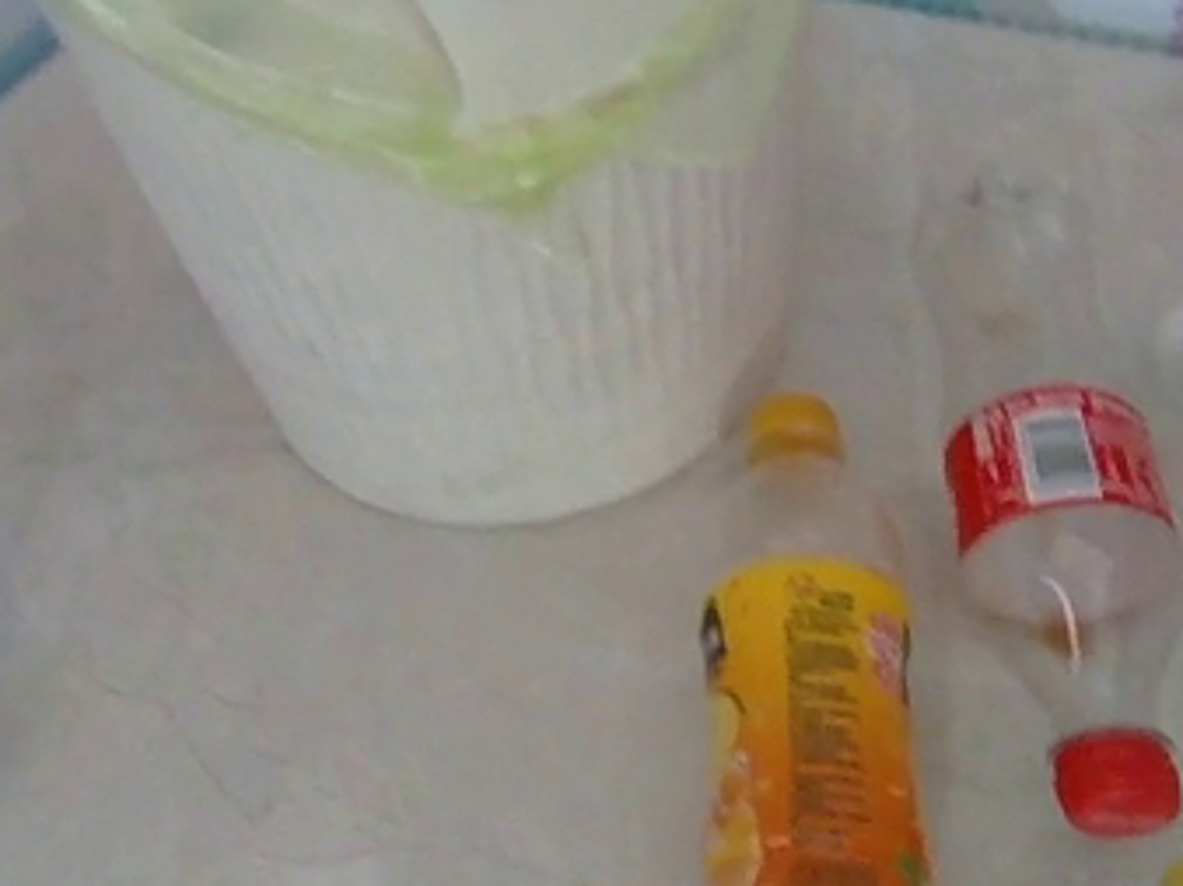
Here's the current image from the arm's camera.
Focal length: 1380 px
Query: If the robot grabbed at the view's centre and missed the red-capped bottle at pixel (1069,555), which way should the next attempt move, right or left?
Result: right
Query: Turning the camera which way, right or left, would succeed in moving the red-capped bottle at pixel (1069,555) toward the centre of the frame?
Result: right
